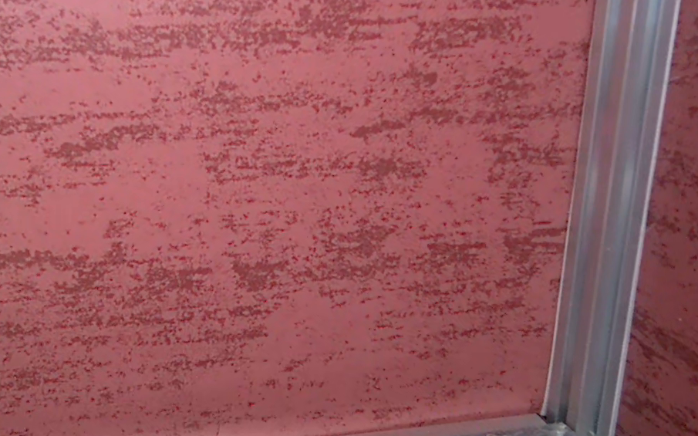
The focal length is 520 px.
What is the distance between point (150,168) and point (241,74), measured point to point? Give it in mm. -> around 79 millimeters
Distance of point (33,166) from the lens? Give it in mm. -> around 279 millimeters
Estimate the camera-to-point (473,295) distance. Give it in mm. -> around 416 millimeters
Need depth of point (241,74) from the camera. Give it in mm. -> around 310 millimeters
